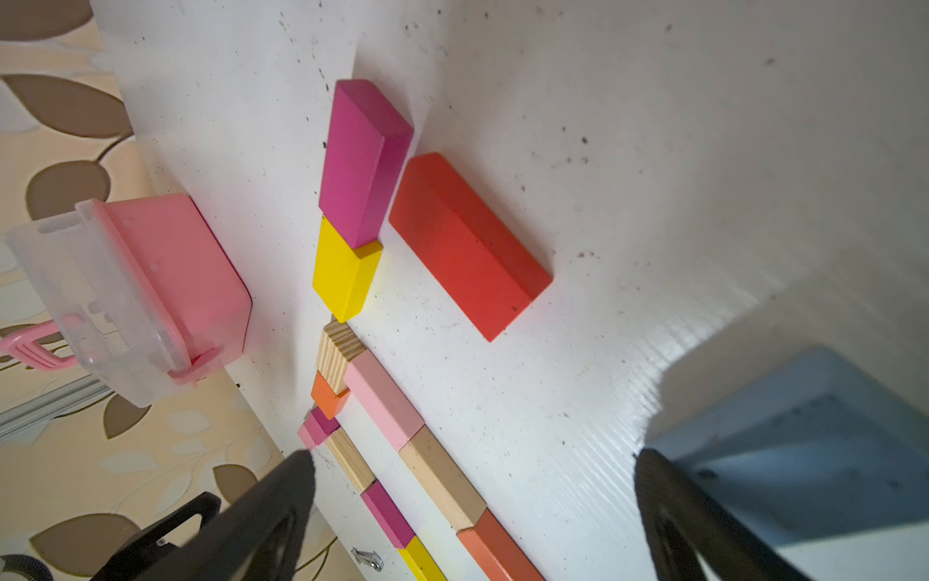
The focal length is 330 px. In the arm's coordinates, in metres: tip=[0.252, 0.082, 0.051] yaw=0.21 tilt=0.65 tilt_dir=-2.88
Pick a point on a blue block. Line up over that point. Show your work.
Blue block: at (808, 452)
Going straight down, the gripper lands at: (542, 380)
Offset right in the picture ~ 0.066 m
Offset up in the picture ~ 0.027 m (measured in the arm's xy plane; from this camera angle, the point appears below the landing spot)
Picture right, in the arm's axes = (cos(yaw), sin(yaw)) = (cos(0.21), sin(0.21)) = (0.978, 0.208)
Picture up, in the arm's axes = (-sin(yaw), cos(yaw)) = (-0.208, 0.978)
Move = offset right * picture right + offset up * picture up = 0.066 * (0.978, 0.208) + 0.027 * (-0.208, 0.978) = (0.059, 0.040) m
Target = tip + move = (0.252, 0.082) + (0.059, 0.040) = (0.311, 0.122) m
Distance to move = sqrt(0.059**2 + 0.040**2) = 0.071 m
Lined up before moving (within 0.02 m)? 0.071 >= 0.02, so no
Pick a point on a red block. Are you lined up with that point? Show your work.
Red block: at (456, 235)
Going straight down, the gripper lands at: (542, 380)
Offset right in the picture ~ -0.030 m
Offset up in the picture ~ 0.052 m
Picture right, in the arm's axes = (cos(yaw), sin(yaw)) = (cos(0.21), sin(0.21)) = (0.978, 0.208)
Picture up, in the arm's axes = (-sin(yaw), cos(yaw)) = (-0.208, 0.978)
Move = offset right * picture right + offset up * picture up = -0.030 * (0.978, 0.208) + 0.052 * (-0.208, 0.978) = (-0.040, 0.045) m
Target = tip + move = (0.252, 0.082) + (-0.040, 0.045) = (0.212, 0.127) m
Distance to move = sqrt((-0.040)**2 + 0.045**2) = 0.060 m
Lined up (within 0.02 m)? 0.060 >= 0.02, so no
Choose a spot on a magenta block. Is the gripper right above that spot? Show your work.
Magenta block: at (369, 131)
Going straight down, the gripper lands at: (542, 380)
Offset right in the picture ~ -0.069 m
Offset up in the picture ~ 0.080 m
Picture right, in the arm's axes = (cos(yaw), sin(yaw)) = (cos(0.21), sin(0.21)) = (0.978, 0.208)
Picture up, in the arm's axes = (-sin(yaw), cos(yaw)) = (-0.208, 0.978)
Move = offset right * picture right + offset up * picture up = -0.069 * (0.978, 0.208) + 0.080 * (-0.208, 0.978) = (-0.084, 0.064) m
Target = tip + move = (0.252, 0.082) + (-0.084, 0.064) = (0.168, 0.146) m
Distance to move = sqrt((-0.084)**2 + 0.064**2) = 0.106 m
Lined up (within 0.02 m)? 0.106 >= 0.02, so no
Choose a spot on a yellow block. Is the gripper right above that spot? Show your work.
Yellow block: at (346, 267)
Going straight down, the gripper lands at: (542, 380)
Offset right in the picture ~ -0.103 m
Offset up in the picture ~ 0.021 m
Picture right, in the arm's axes = (cos(yaw), sin(yaw)) = (cos(0.21), sin(0.21)) = (0.978, 0.208)
Picture up, in the arm's axes = (-sin(yaw), cos(yaw)) = (-0.208, 0.978)
Move = offset right * picture right + offset up * picture up = -0.103 * (0.978, 0.208) + 0.021 * (-0.208, 0.978) = (-0.105, -0.001) m
Target = tip + move = (0.252, 0.082) + (-0.105, -0.001) = (0.147, 0.081) m
Distance to move = sqrt((-0.105)**2 + (-0.001)**2) = 0.105 m
Lined up (within 0.02 m)? 0.105 >= 0.02, so no
